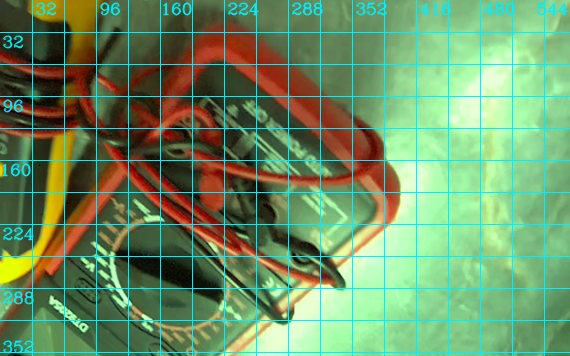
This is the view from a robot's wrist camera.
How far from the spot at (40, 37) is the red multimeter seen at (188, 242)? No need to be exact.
About 82 mm
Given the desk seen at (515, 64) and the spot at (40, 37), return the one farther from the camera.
The desk seen at (515, 64)
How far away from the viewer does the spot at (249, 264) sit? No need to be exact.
About 152 mm
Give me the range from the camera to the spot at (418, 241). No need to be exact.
About 184 mm
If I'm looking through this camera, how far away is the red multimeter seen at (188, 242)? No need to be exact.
About 149 mm
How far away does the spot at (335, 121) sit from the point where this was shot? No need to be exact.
About 137 mm
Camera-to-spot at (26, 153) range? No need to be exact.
About 132 mm
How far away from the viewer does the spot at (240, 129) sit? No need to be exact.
About 133 mm
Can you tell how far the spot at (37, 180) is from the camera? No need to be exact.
About 141 mm
